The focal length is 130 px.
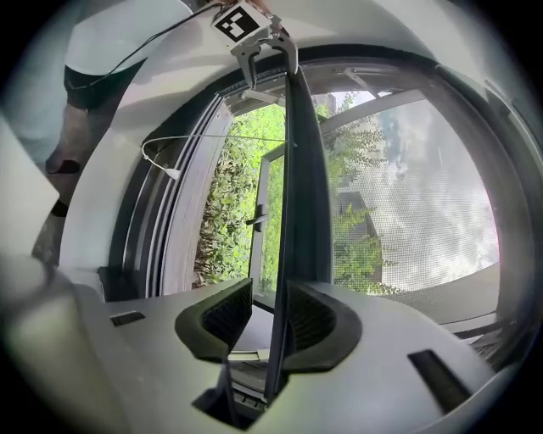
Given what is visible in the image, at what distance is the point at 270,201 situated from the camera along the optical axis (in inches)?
21.74

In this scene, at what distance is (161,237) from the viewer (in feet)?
0.623

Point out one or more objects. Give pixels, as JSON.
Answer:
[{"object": "bar", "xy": [283, 253]}]

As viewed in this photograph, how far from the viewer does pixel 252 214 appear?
683 mm

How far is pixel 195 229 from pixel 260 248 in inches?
10.54

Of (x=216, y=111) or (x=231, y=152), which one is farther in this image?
(x=231, y=152)

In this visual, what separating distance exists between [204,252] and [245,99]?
0.582m

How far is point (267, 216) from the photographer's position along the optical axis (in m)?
0.520

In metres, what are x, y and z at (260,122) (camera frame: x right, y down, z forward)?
(-0.072, -0.673, 0.815)

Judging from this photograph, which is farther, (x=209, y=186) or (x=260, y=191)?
(x=260, y=191)

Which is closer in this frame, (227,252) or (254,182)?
(227,252)

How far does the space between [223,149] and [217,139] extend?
0.638 feet

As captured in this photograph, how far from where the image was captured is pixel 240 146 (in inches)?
25.94

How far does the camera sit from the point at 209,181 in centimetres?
35.5

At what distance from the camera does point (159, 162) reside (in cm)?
63.9

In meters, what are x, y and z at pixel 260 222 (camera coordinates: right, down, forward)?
(-0.040, 0.029, 0.512)

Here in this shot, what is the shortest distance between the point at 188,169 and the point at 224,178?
30.6 cm

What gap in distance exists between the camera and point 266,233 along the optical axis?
20.16 inches
